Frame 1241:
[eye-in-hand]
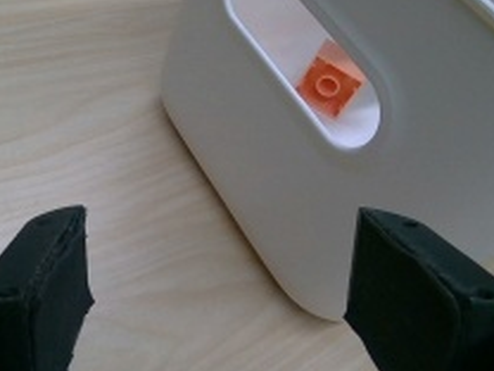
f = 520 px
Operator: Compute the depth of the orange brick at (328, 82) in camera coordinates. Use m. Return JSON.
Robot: {"estimate_m": 0.318}
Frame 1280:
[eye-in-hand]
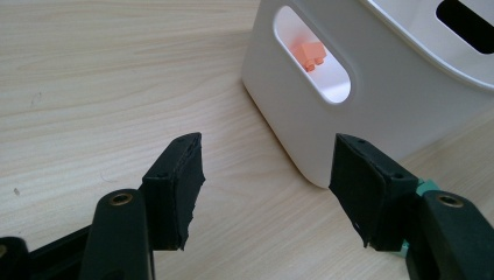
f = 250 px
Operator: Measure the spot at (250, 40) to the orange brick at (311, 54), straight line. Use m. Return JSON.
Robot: {"estimate_m": 0.093}
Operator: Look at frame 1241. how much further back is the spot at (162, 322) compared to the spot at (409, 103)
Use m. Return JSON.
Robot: {"estimate_m": 0.056}
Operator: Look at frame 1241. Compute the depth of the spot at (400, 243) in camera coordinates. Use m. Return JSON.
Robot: {"estimate_m": 0.090}
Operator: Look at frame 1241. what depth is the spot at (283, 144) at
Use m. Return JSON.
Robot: {"estimate_m": 0.199}
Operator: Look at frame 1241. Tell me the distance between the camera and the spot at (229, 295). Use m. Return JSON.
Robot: {"estimate_m": 0.229}
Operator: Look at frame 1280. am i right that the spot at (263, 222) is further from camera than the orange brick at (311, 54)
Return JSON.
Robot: {"estimate": false}
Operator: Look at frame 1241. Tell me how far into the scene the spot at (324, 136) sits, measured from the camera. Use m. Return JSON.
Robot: {"estimate_m": 0.181}
